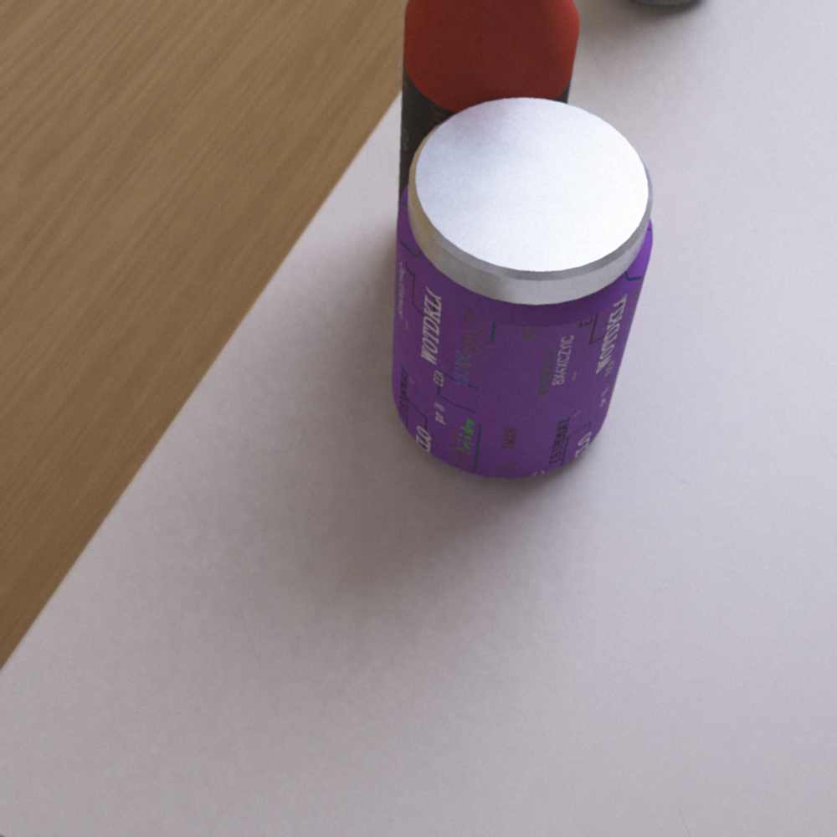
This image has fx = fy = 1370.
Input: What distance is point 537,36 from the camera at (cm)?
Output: 43
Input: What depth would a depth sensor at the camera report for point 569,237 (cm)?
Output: 40
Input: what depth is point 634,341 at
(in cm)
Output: 52
